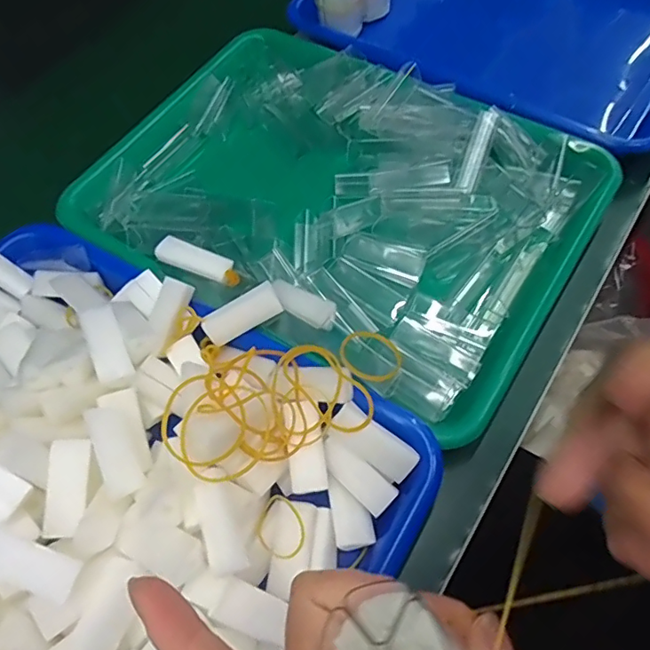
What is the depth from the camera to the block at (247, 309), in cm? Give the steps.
Edges: (206, 335), (276, 294)
Actual span across the line of sight ≈ 4.8 cm
Apparent span = √((276 − 206)² + (335 − 294)²) = 81 px
Focal length ≈ 530 px
Depth = focal length × actual span / apparent span = 530 × 4.8 / 81 = 31.4 cm
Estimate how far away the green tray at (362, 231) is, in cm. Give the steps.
Edges: (116, 142), (515, 377)
Actual span across the line of sight ≈ 33.1 cm
Apparent span = √((515 − 116)² + (377 − 142)²) = 463 px
Depth = focal length × actual span / apparent span = 530 × 33.1 / 463 = 37.9 cm
